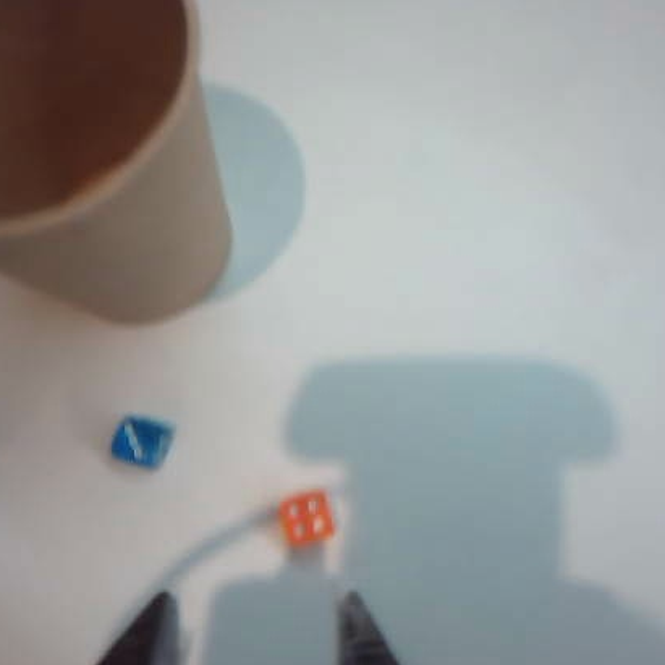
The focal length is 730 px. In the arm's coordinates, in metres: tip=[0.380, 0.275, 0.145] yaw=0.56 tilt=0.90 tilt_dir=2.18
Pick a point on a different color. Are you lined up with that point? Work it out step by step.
Different color: pixel (308, 521)
Going straight down, the gripper lands at: (318, 584)
Error right in the picture ≈ -0.002 m
Error up in the picture ≈ 0.015 m
Picture right, in the arm's axes = (cos(yaw), sin(yaw)) = (cos(0.56), sin(0.56)) = (0.847, 0.531)
Picture up, in the arm's axes = (-sin(yaw), cos(yaw)) = (-0.531, 0.847)
Move = error right * picture right + error up * picture up = -0.002 * (0.847, 0.531) + 0.015 * (-0.531, 0.847) = (-0.010, 0.012) m
New position = tip + move = (0.380, 0.275) + (-0.010, 0.012) = (0.370, 0.287) m
Length of the move = sqrt((-0.010)^2 + 0.012^2) = 0.016 m
Lined up (within 0.02 m)? 0.016 < 0.02, so yes
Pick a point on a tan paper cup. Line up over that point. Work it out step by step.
Tan paper cup: pixel (28, 130)
Going straight down, the gripper lands at: (318, 584)
Error right in the picture ≈ -0.077 m
Error up in the picture ≈ 0.112 m
Picture right, in the arm's axes = (cos(yaw), sin(yaw)) = (cos(0.56), sin(0.56)) = (0.847, 0.531)
Picture up, in the arm's axes = (-sin(yaw), cos(yaw)) = (-0.531, 0.847)
Move = error right * picture right + error up * picture up = -0.077 * (0.847, 0.531) + 0.112 * (-0.531, 0.847) = (-0.125, 0.054) m
New position = tip + move = (0.380, 0.275) + (-0.125, 0.054) = (0.255, 0.329) m
Length of the move = sqrt((-0.125)^2 + 0.054^2) = 0.136 m
Already lined up (within 0.02 m)? 0.136 >= 0.02, so no
